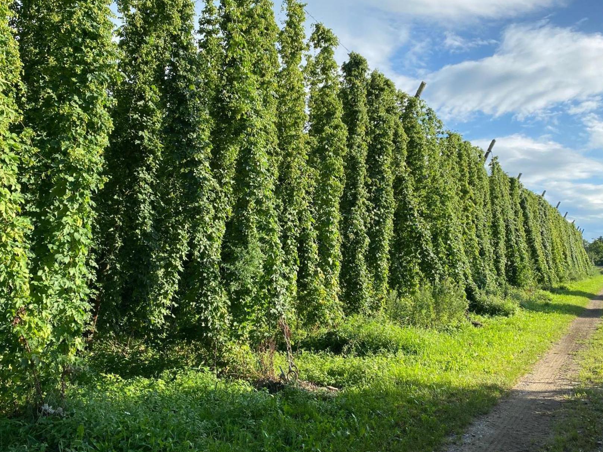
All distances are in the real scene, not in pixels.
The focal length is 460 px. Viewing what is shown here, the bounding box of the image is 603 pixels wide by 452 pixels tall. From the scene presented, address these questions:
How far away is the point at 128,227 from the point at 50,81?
350 cm

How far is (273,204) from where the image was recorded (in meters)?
10.8

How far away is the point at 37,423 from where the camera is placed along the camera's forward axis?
580 cm

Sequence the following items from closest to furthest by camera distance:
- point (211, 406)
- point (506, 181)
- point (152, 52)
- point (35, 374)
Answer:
point (35, 374), point (211, 406), point (152, 52), point (506, 181)

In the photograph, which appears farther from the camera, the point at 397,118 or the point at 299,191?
the point at 397,118

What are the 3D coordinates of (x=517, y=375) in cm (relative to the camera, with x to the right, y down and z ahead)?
(477, 331, 1047)

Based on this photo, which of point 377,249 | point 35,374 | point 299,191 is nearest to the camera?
point 35,374

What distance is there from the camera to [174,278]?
30.8 ft

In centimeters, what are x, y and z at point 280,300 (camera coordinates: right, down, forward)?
(-50, 173, 1066)

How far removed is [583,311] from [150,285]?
2330 centimetres

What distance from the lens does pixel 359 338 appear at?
13.0 metres

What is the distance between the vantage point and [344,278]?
15436mm

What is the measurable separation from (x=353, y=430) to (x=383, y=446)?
2.06 feet

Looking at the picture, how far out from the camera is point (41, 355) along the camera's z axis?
237 inches

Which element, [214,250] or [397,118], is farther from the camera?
[397,118]

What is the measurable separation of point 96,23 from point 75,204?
293cm

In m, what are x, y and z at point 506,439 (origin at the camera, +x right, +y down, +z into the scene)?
(2.91, 3.02, 6.74)

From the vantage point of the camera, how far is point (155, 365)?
32.7 ft

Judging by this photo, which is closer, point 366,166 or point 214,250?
point 214,250

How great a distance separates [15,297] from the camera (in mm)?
5827

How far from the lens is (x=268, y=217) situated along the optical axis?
10728 millimetres

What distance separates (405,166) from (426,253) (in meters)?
3.69

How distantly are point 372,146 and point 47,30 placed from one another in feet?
40.4
